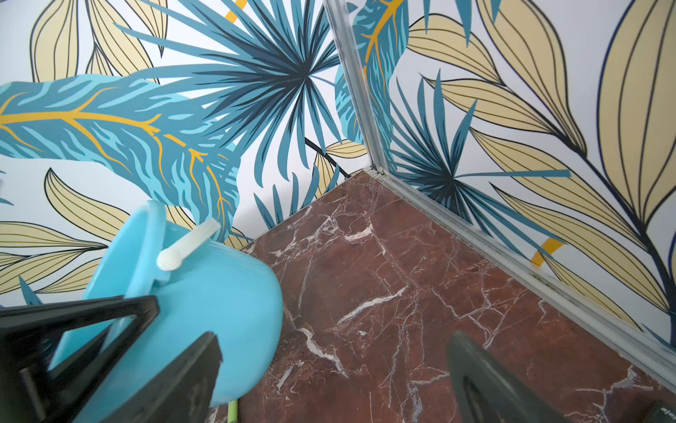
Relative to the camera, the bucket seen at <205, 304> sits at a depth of 8.9 in.
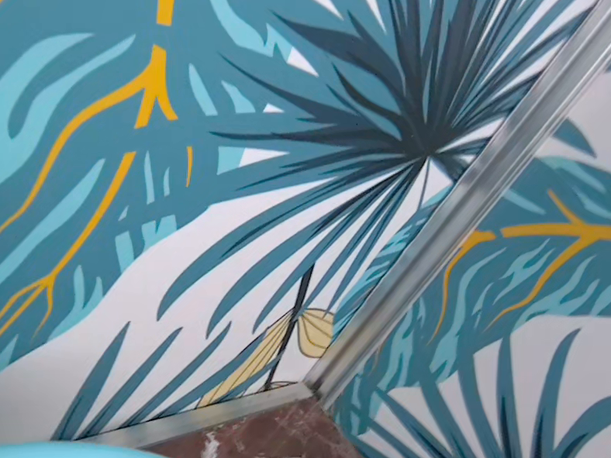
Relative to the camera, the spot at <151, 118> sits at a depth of 10.2 in.
